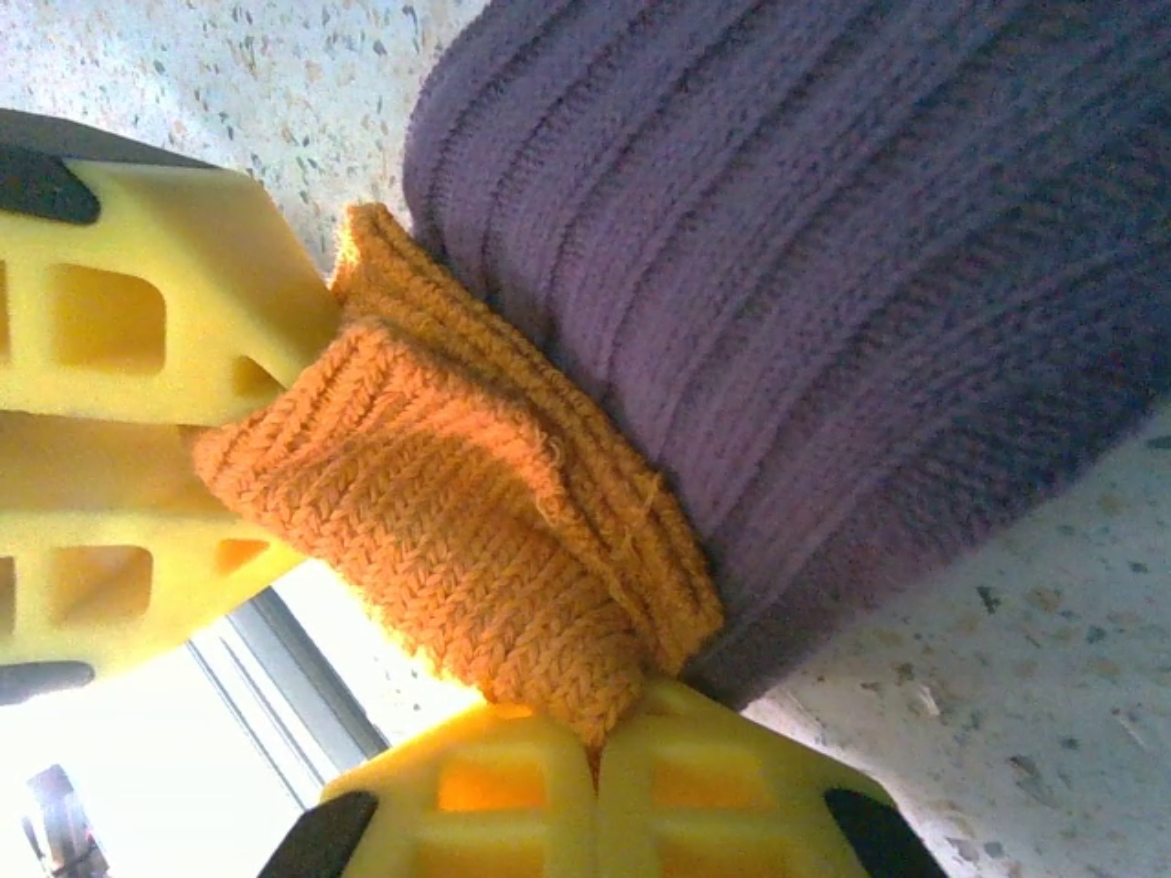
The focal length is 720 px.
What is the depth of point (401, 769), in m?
0.067
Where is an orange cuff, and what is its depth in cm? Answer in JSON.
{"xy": [432, 461], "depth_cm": 8.6}
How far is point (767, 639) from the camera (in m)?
0.085
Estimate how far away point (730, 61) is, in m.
0.071
